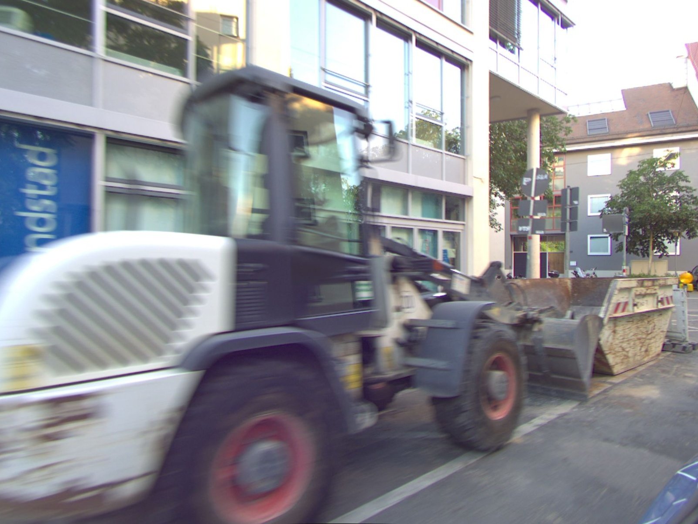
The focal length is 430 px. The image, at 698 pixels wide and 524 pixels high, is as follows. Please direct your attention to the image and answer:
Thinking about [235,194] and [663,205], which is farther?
[663,205]

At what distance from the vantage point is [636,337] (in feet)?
20.7

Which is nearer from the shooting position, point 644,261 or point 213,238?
point 213,238

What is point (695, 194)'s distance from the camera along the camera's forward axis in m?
25.5

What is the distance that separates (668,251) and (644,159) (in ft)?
19.4

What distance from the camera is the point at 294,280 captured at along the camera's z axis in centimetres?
251

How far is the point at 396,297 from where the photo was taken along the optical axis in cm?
366

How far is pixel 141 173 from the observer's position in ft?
8.61

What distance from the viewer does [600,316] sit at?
496cm

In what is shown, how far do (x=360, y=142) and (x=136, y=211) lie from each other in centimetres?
154

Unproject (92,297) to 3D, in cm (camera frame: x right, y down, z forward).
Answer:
(-108, 14, 179)

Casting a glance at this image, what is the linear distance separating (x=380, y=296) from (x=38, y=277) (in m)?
2.54

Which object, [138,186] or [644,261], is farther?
[644,261]

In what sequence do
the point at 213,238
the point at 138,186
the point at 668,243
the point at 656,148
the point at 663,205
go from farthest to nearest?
the point at 656,148
the point at 668,243
the point at 663,205
the point at 138,186
the point at 213,238

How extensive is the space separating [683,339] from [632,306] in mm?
2624

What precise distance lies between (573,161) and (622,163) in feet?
10.4

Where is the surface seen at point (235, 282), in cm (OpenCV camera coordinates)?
(-59, 10, 225)

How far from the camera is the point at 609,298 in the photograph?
5.59m

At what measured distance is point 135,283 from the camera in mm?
1950

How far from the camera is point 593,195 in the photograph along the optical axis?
32864 millimetres

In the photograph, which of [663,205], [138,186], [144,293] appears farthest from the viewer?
[663,205]

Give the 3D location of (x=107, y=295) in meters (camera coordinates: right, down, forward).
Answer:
(-1.07, 0.14, 1.89)

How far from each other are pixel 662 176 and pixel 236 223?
31.8 meters
